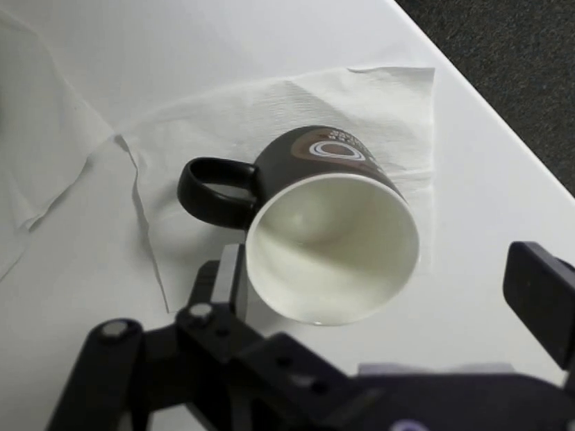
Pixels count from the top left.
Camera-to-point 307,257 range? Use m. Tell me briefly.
0.316 meters or so.
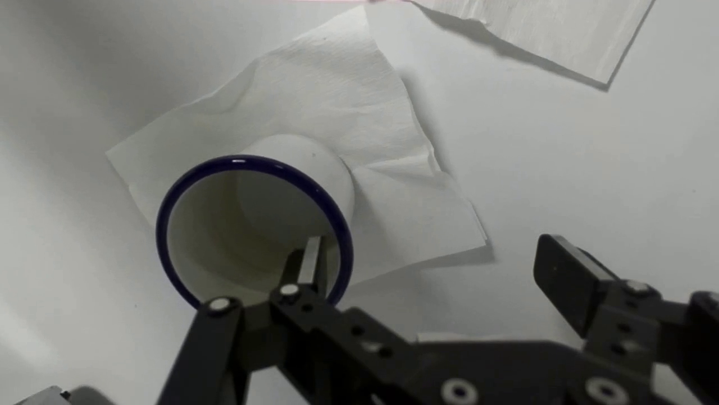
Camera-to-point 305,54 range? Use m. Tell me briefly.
0.209 meters or so.
